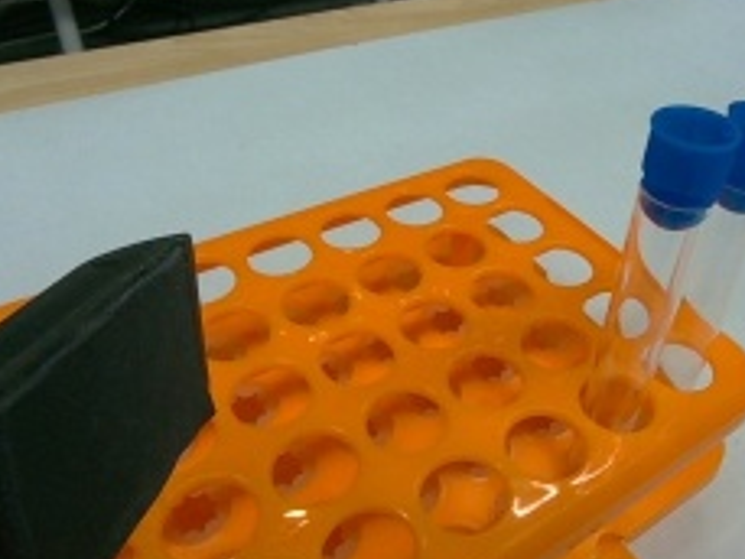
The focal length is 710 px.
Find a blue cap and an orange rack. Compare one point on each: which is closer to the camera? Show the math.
Blue cap: at (691, 141), depth ~ 12.6 cm
Orange rack: at (401, 489), depth ~ 14.7 cm
Depths: 12.6 < 14.7
Closer to the camera: blue cap
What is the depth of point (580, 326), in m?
0.188
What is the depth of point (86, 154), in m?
0.312
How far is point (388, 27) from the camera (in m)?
0.493
